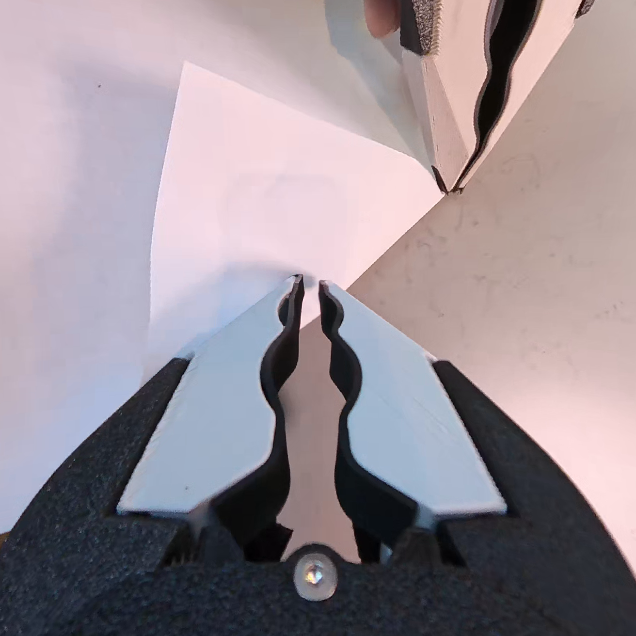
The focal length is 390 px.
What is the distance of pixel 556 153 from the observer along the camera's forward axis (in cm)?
19.4

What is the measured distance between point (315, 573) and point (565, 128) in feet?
0.748

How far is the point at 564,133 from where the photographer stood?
0.196 m

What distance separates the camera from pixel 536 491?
0.218 feet

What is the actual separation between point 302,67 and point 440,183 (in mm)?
79

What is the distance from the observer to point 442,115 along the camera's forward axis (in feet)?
0.464

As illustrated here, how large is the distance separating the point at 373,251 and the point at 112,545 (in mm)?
142

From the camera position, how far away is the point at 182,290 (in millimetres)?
155

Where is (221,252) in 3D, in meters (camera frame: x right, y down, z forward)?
(-0.040, -0.027, 0.159)

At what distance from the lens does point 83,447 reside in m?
0.073

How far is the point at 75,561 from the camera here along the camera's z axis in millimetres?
56

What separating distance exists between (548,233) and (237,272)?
14.9cm

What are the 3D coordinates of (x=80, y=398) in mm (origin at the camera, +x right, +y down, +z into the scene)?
(-90, 30, 146)

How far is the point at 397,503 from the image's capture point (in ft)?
0.213

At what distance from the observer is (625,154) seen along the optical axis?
20.2 centimetres

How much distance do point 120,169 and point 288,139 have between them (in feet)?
0.227

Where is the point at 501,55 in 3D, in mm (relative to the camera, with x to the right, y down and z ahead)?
(64, -91, 138)
